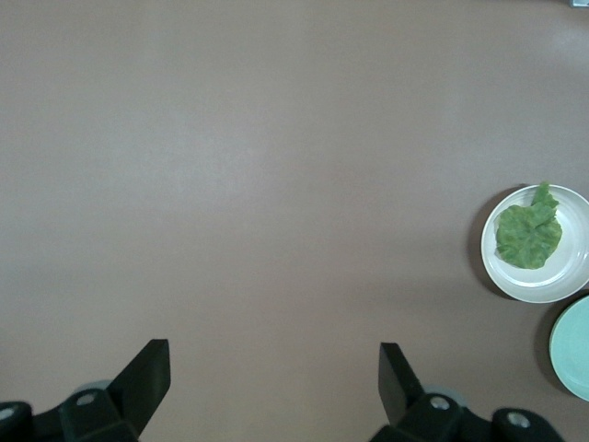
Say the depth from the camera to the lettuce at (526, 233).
0.594 metres.
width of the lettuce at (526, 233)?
0.110 metres.
